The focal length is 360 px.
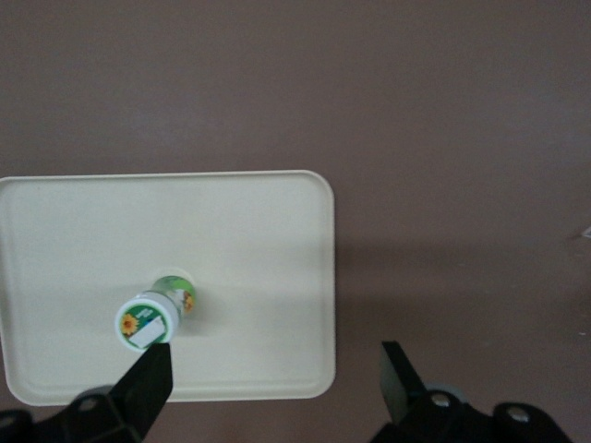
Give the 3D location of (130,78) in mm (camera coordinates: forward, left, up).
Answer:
(384, 184, 156)

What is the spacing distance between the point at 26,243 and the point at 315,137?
0.35 metres

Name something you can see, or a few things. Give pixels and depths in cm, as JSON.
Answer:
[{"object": "green gum", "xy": [147, 321], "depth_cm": 33.1}]

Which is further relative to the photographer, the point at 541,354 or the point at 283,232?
the point at 541,354

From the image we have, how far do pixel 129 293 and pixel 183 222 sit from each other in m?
0.11

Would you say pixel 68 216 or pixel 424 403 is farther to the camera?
pixel 68 216

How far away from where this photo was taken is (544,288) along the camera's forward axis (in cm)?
42.0

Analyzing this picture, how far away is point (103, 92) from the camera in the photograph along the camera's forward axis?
15.17 inches

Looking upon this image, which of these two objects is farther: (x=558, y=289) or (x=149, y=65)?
(x=558, y=289)

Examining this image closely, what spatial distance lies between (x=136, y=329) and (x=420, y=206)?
0.32 m

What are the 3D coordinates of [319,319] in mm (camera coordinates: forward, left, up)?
(418, -22, -115)

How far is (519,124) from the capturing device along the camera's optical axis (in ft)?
1.30

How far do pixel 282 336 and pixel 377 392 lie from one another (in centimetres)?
13.8

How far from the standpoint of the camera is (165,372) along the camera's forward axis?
5.29 inches

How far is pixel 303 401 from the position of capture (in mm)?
434

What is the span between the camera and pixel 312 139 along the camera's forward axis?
1.294 ft

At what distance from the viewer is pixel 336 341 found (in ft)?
1.39

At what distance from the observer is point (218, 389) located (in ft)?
1.40
